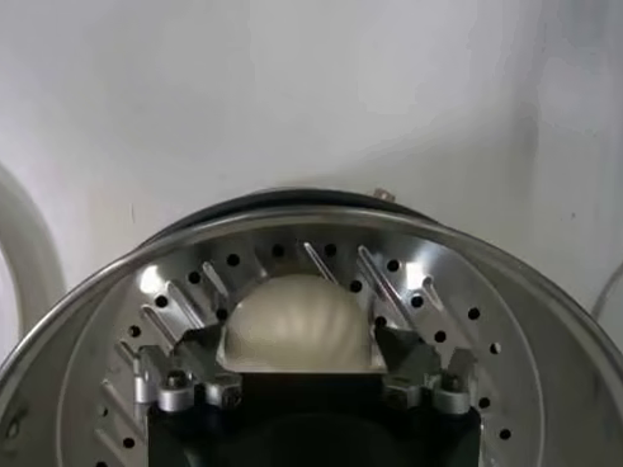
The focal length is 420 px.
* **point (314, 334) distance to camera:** 22.0cm
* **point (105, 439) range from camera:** 22.9cm
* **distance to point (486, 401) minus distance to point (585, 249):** -15.6cm
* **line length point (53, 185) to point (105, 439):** 22.3cm
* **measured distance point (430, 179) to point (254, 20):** 20.1cm
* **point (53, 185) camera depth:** 34.6cm
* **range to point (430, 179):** 37.9cm
